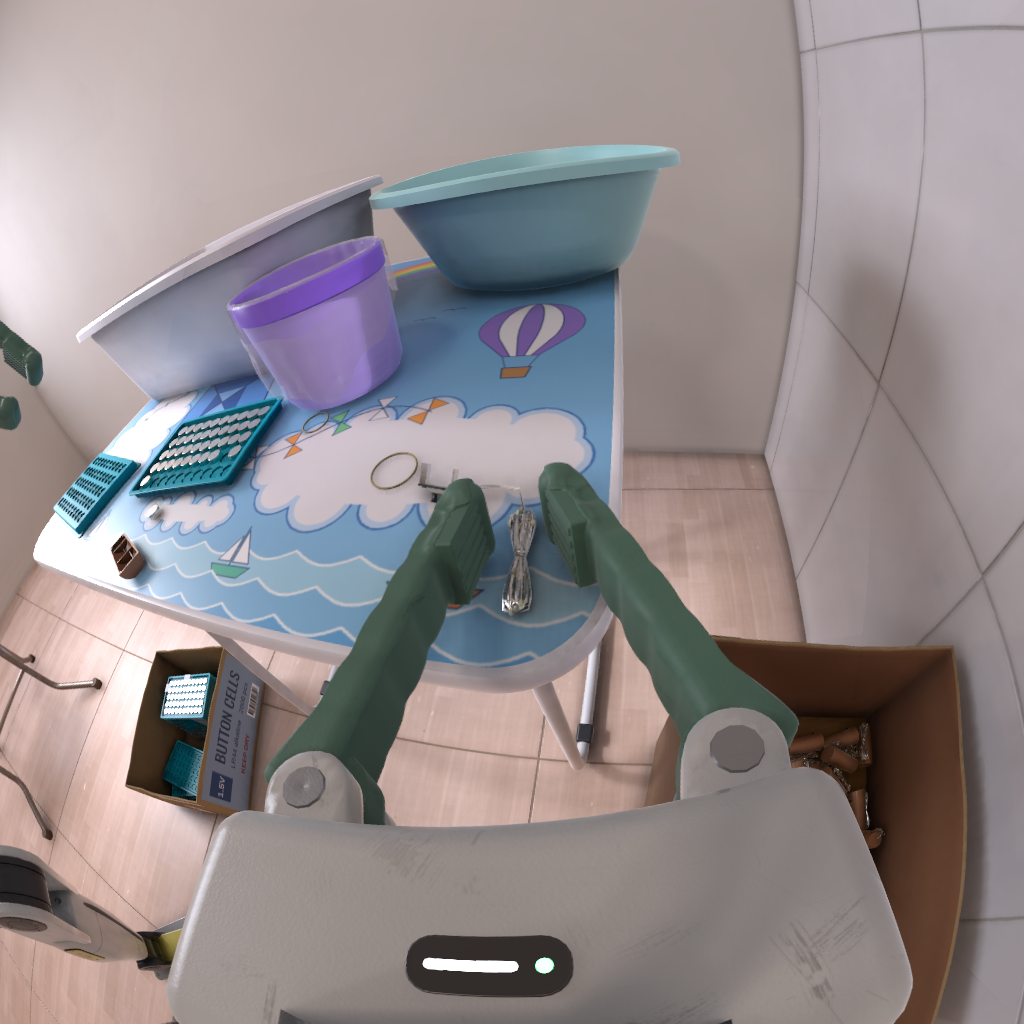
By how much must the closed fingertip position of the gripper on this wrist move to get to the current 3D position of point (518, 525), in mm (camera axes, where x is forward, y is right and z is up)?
(16, 1, -7)

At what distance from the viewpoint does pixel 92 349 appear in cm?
110.9

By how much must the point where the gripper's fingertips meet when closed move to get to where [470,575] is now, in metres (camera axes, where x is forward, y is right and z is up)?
(-0.026, -0.015, -0.022)

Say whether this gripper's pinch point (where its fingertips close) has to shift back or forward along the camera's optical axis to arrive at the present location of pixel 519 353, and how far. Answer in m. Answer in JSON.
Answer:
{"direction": "forward", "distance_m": 0.127}

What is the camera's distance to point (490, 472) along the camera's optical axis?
224mm

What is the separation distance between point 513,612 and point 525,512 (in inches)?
1.91

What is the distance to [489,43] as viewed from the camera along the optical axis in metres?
0.47

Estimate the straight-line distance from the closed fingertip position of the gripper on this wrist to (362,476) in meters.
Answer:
0.11

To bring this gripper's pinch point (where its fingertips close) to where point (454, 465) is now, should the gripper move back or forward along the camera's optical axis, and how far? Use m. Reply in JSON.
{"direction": "forward", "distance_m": 0.056}

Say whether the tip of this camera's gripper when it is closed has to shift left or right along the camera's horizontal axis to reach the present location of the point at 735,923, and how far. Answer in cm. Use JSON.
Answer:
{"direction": "right", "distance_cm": 2.3}

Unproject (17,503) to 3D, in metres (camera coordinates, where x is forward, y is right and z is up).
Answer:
(1.283, -2.432, 0.042)

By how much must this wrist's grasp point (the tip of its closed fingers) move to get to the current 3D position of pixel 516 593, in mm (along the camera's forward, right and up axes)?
(-10, 0, -31)

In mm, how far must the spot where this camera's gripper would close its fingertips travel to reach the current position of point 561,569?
30

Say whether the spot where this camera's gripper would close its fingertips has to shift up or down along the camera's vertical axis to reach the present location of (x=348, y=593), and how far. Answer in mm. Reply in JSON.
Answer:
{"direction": "down", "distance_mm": 37}

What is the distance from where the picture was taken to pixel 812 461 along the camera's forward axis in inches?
27.52

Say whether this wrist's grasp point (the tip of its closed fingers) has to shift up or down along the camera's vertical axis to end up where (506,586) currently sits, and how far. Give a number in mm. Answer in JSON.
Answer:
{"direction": "down", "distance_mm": 30}

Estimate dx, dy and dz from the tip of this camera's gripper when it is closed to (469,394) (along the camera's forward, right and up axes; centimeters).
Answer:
(10.1, -2.8, 7.2)

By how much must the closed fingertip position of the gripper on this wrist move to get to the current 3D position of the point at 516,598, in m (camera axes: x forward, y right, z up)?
(-0.012, 0.000, -0.033)
